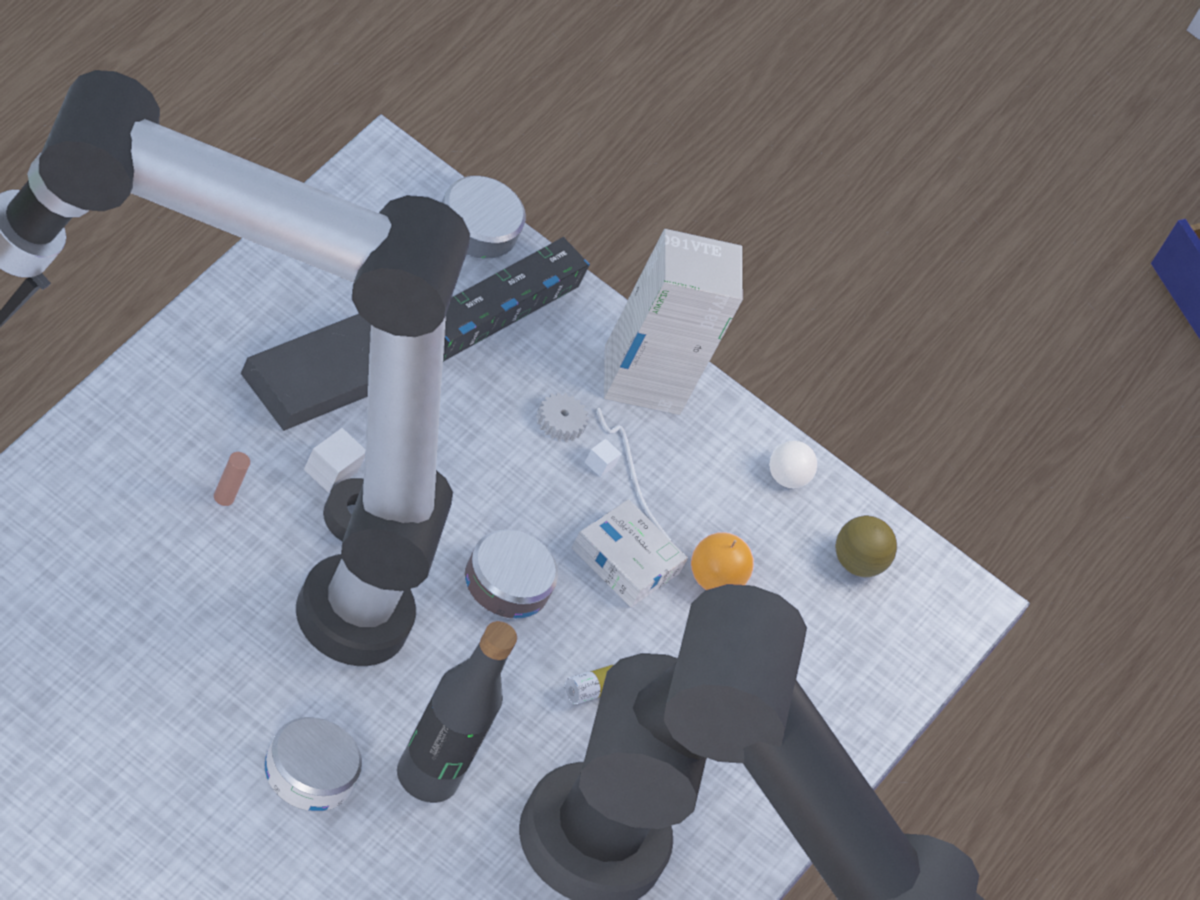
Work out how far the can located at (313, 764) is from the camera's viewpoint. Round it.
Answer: 4.6 metres.
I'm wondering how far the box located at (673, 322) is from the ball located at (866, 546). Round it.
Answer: 0.3 metres.
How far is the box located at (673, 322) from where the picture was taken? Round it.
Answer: 4.9 metres.
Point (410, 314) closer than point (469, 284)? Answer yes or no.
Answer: Yes.
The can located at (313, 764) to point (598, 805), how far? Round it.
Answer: 0.3 metres.
